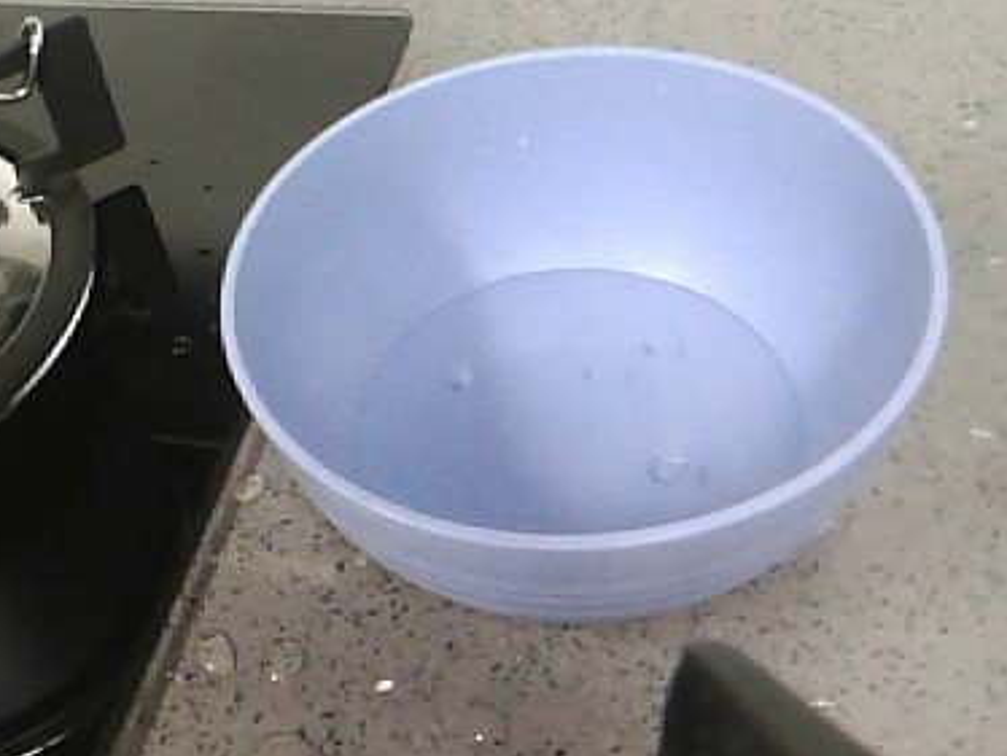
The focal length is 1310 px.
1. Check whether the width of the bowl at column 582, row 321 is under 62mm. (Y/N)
N.
